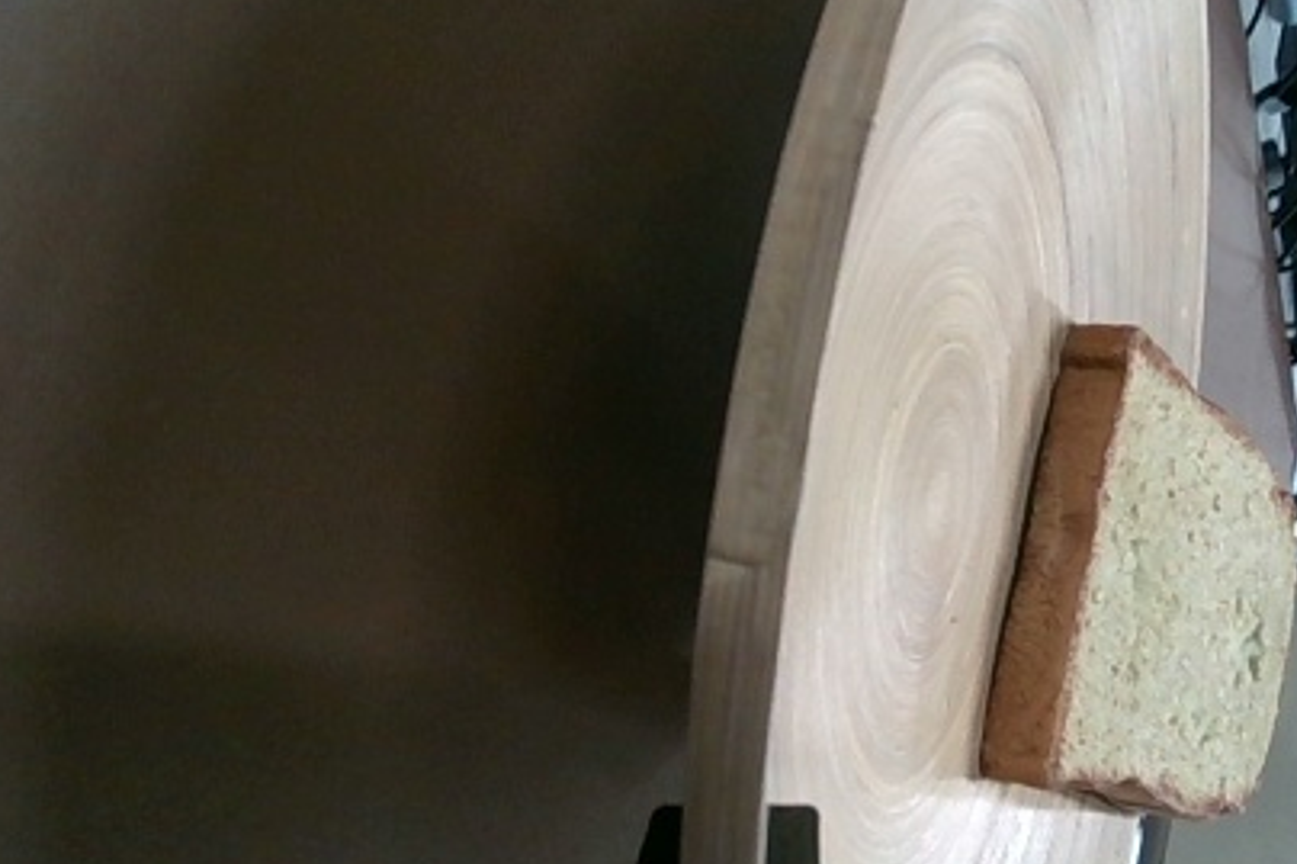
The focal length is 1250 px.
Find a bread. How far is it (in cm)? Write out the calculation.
Pixel: (1147, 576)
Opposite edges: (1109, 808), (1197, 397)
Size in the image = sqrt((1197 - 1109)^2 + (808 - 397)^2) = 420 px
Real size: about 10.6 cm
Distance = focal length * real size / size in the image = 1250 * 10.6 / 420 = 31.5 cm
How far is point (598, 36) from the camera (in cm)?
19.7
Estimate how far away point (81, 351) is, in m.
0.13
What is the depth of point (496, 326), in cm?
18.3
